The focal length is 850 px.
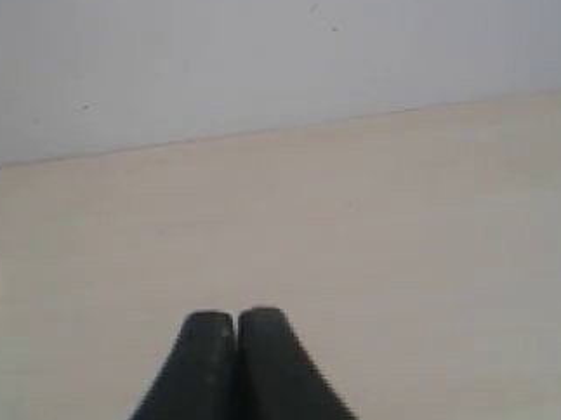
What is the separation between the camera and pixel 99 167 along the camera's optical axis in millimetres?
672

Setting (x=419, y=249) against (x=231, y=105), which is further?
(x=231, y=105)

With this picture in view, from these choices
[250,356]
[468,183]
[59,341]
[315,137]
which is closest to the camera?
[250,356]

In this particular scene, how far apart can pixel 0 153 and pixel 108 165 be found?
9.2 centimetres

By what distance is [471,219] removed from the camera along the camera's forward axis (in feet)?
1.803

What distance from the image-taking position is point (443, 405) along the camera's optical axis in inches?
16.26

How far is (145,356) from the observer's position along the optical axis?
0.462 meters

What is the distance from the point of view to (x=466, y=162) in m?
0.616

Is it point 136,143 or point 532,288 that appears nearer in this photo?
point 532,288

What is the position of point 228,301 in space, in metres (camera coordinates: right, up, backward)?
(-0.030, -0.052, -0.499)

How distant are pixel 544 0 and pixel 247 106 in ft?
0.789

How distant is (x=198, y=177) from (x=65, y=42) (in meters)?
0.145

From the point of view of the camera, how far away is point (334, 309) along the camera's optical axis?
481 millimetres

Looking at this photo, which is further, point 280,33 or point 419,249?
point 280,33

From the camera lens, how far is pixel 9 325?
19.62 inches

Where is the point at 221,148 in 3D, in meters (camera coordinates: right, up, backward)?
(-0.047, 0.049, -0.677)

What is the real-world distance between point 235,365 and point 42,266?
1.552 feet

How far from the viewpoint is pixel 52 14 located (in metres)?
0.617

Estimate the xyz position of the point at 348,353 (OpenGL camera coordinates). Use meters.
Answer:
(0.034, -0.073, -0.450)

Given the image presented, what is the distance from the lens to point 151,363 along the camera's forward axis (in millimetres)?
456

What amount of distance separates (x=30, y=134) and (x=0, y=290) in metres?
0.185

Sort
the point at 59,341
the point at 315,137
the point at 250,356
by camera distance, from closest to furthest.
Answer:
1. the point at 250,356
2. the point at 59,341
3. the point at 315,137

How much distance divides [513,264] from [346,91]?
0.766ft
